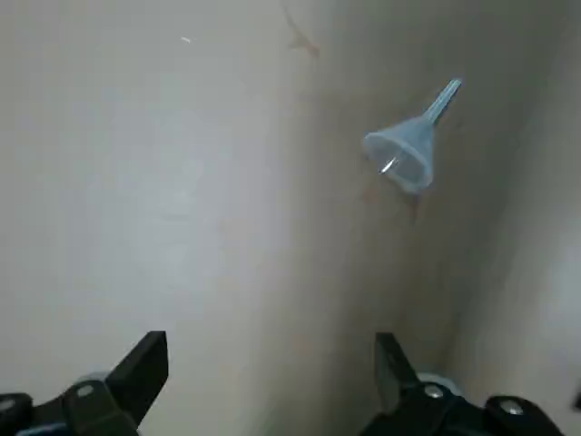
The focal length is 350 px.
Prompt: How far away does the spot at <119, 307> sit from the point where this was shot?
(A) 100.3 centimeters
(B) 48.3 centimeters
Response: (B)

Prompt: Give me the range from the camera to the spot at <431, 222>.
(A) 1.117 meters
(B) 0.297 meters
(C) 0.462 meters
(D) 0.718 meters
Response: (C)

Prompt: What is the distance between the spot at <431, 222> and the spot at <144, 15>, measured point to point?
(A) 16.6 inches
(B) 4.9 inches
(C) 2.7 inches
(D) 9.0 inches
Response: (A)

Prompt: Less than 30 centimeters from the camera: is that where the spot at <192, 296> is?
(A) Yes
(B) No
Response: (B)

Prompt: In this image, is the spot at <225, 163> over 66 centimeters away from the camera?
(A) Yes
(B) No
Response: (B)

